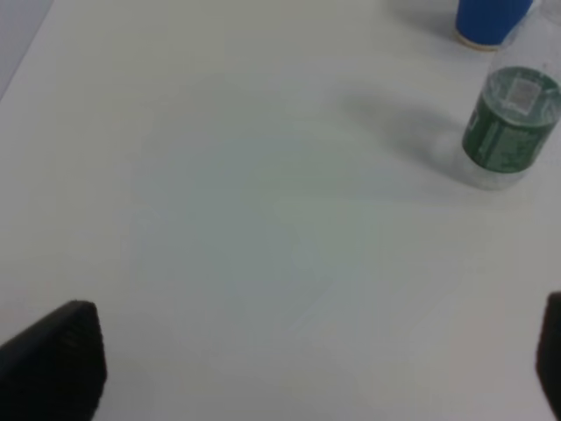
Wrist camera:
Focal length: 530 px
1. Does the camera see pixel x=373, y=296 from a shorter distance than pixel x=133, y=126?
Yes
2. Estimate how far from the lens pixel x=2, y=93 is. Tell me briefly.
About 47.6 cm from the camera.
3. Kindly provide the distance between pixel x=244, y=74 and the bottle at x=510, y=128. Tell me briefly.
approx 24.9 cm
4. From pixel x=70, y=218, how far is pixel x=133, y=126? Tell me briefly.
Approximately 10.4 cm.
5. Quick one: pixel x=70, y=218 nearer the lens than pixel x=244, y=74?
Yes
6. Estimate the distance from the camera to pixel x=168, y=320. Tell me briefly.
33.9 cm or so.
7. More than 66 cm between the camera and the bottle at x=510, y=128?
No
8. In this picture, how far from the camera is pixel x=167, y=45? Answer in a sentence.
Pixel x=167, y=45 sits about 52.8 cm away.
